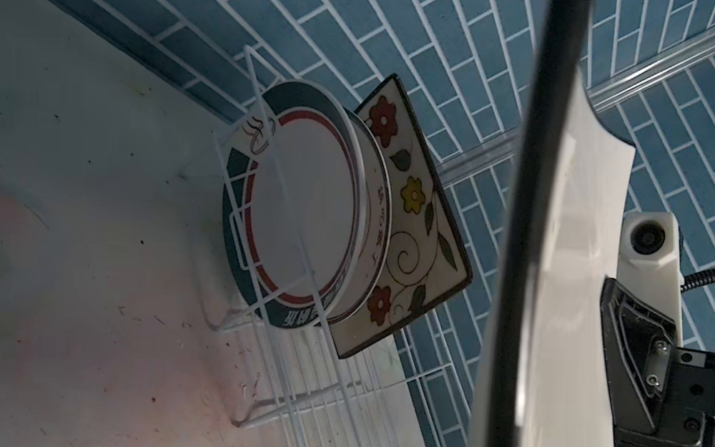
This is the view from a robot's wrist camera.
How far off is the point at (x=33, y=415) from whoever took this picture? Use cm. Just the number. 29.3
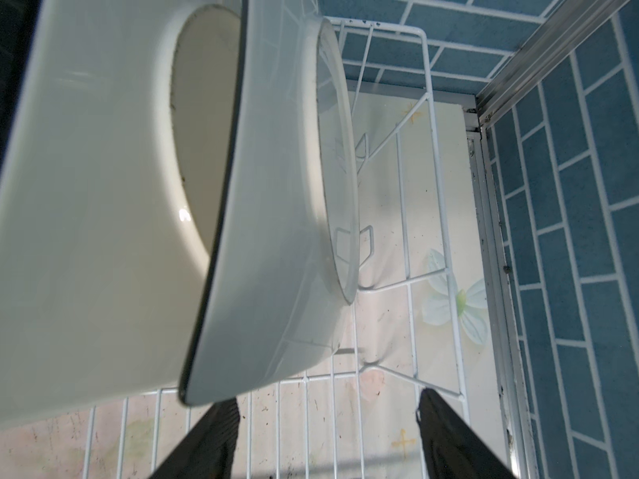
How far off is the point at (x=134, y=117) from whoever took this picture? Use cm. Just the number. 9.0
